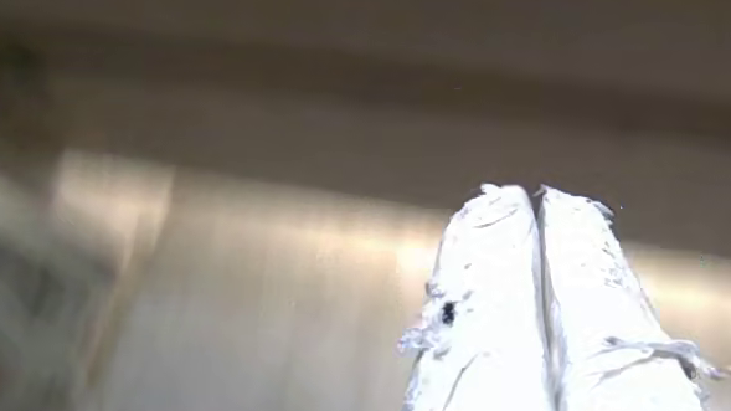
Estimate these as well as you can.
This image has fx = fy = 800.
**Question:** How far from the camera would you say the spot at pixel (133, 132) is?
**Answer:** about 768 millimeters

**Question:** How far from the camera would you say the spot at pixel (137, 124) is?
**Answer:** about 742 millimeters

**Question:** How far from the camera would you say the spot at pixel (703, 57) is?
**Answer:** about 405 millimeters

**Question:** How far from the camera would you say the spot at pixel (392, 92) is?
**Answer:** about 548 millimeters

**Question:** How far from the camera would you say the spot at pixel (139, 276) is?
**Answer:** about 1185 millimeters

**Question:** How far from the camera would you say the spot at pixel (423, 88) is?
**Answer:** about 527 millimeters

